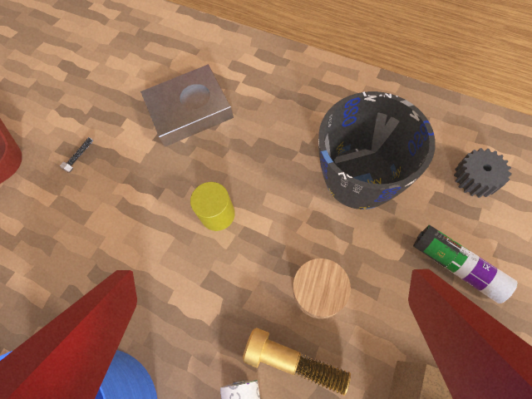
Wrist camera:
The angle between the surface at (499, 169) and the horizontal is 0°.
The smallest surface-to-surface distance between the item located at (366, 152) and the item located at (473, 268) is 3.3cm.
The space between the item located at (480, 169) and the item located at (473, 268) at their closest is 4.9cm.
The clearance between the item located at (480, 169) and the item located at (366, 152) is 4.4cm.
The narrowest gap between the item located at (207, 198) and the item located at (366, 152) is 7.5cm.
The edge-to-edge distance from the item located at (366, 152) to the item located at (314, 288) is 4.9cm.
